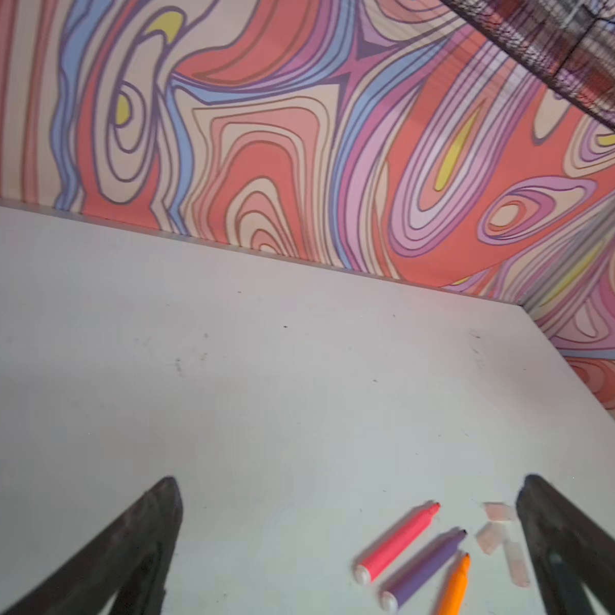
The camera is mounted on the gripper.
### Coming at the purple pen @ <402, 588> from the side nearest the gripper: is that from the left or right in the image?
Left.

### Poking the orange pen @ <453, 596> so it moves away from the image's vertical centre line: left or right side?
Left.

### If a spotlight crossed the photo starting at the left edge, would it light the orange pen @ <453, 596> after or before lighting the centre?
After.

